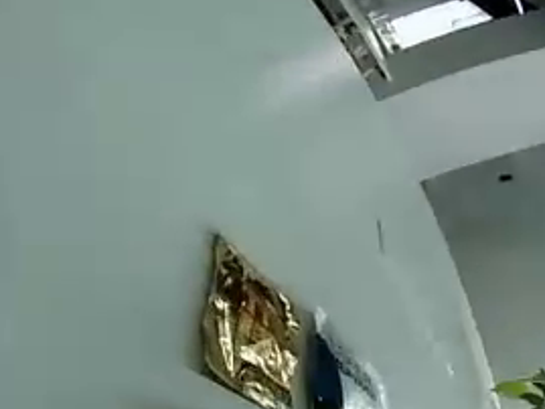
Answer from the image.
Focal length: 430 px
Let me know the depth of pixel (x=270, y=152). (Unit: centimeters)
Approximately 27cm.
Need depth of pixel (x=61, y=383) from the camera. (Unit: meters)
0.09m from the camera.
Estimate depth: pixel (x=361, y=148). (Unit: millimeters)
Depth: 524mm.
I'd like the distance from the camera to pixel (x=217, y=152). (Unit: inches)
Approximately 8in.
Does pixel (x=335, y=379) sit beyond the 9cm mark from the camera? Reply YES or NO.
YES
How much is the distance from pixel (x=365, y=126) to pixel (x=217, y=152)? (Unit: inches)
My estimate is 18in.
